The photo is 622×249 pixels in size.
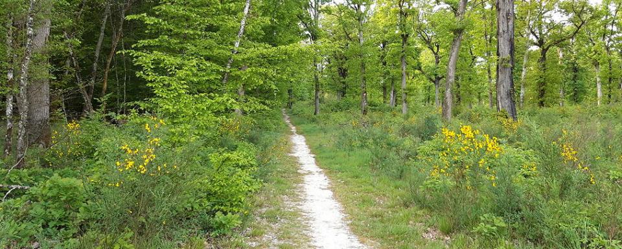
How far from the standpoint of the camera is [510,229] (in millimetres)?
4461

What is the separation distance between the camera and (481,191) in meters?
5.59

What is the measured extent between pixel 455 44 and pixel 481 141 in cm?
919

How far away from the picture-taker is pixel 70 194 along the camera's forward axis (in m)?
4.11

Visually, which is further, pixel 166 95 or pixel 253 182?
pixel 166 95

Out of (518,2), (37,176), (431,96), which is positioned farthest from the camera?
(431,96)

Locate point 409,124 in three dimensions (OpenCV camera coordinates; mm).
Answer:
(4638, 0, 14586)

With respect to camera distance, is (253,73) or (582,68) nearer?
(253,73)

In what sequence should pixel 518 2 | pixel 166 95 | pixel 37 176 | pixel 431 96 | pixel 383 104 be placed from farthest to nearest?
pixel 431 96 → pixel 383 104 → pixel 518 2 → pixel 166 95 → pixel 37 176

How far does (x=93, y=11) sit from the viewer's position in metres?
15.5

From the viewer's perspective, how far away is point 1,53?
286 inches

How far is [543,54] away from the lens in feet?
77.2

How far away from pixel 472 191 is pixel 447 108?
30.2 ft

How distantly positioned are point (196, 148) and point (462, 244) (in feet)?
13.8

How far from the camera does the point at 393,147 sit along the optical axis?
1093 centimetres

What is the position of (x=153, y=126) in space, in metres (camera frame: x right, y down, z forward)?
(-2.47, 0.03, 4.89)

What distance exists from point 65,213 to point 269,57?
7000 mm

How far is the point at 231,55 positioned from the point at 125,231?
6431 millimetres

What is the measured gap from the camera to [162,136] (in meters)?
4.83

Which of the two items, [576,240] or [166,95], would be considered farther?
[166,95]

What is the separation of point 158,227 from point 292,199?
358cm

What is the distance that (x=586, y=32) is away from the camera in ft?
79.5

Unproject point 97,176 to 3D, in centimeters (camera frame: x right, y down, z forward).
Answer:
(-276, 67, 402)
